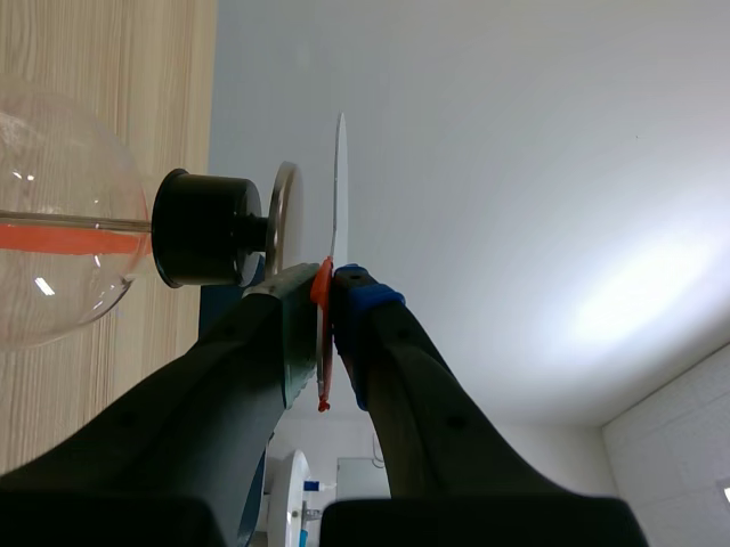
direct distance the spot at pixel 533,505–the metal top plate at 283,211 (centimetres): 10.7
Euclidean the spot at pixel 389,524–the spot at pixel 653,383 (centimetres): 253.0
more distant of the spot at pixel 459,39 / the metal top plate at 283,211: spot at pixel 459,39
distance from camera to the spot at pixel 533,505 (centimetres): 4.3
closer to camera (the spot at pixel 461,168 vs the spot at pixel 37,23): spot at pixel 37,23
the spot at pixel 690,308 range from camera (centimetres): 161.5
